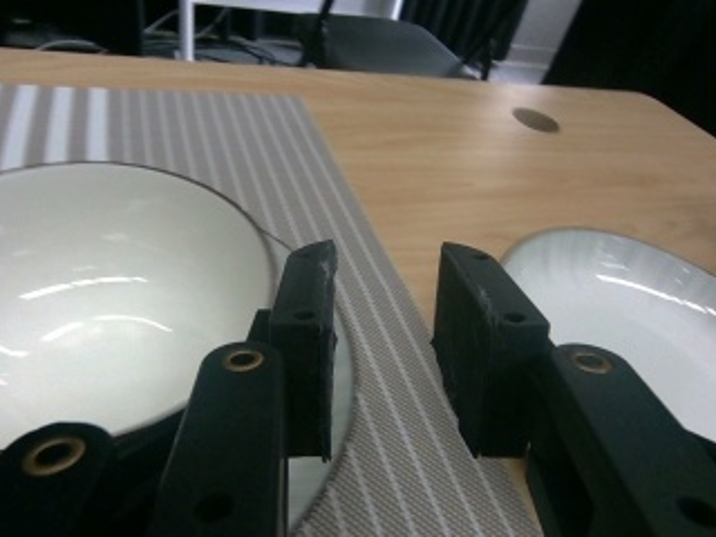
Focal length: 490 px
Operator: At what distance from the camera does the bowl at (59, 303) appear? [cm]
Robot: 17.7 centimeters
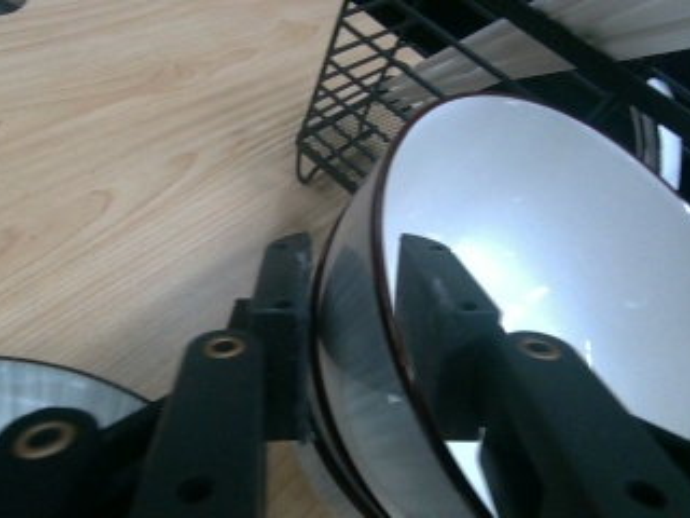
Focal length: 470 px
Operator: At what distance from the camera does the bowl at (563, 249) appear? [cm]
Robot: 15.3 centimeters
